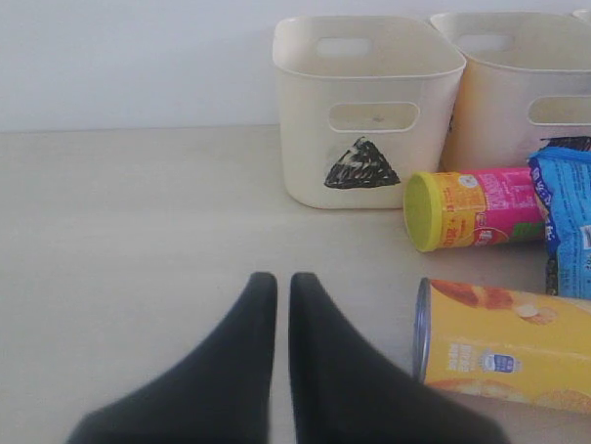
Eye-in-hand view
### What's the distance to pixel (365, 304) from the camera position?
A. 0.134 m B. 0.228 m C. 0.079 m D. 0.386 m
D

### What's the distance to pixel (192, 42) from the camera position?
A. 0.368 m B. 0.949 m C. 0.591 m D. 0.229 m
C

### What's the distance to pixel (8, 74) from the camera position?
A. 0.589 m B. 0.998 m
A

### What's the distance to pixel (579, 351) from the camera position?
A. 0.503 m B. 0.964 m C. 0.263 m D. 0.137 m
C

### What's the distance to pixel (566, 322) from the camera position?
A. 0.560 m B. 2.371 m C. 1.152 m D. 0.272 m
D

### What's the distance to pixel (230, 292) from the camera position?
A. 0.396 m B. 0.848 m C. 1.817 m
A

